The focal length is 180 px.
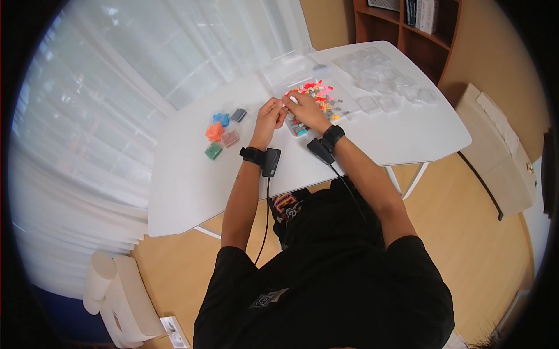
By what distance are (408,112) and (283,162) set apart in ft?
1.331

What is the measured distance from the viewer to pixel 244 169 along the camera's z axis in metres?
0.416

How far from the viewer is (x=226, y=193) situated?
496 millimetres

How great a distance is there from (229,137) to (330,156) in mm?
316

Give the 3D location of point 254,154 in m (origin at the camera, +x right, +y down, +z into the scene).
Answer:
(-0.066, -0.044, 0.422)

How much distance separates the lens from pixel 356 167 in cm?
35.3

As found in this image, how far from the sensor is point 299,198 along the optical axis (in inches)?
23.73

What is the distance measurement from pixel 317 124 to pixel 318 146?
51 millimetres

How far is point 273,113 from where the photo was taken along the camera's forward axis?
16.63 inches

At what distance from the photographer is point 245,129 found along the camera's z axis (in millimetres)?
541

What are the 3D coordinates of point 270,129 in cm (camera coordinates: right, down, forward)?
(-2.9, -10.7, 42.7)

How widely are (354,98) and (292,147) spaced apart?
0.791 ft

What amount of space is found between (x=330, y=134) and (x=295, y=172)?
13.1 cm

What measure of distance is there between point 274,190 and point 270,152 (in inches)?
3.68

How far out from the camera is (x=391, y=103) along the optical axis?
430 mm

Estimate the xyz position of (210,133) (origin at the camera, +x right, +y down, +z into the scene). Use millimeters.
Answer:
(-234, -128, 537)

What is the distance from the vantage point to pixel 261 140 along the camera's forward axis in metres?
0.427

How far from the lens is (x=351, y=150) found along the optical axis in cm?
35.9
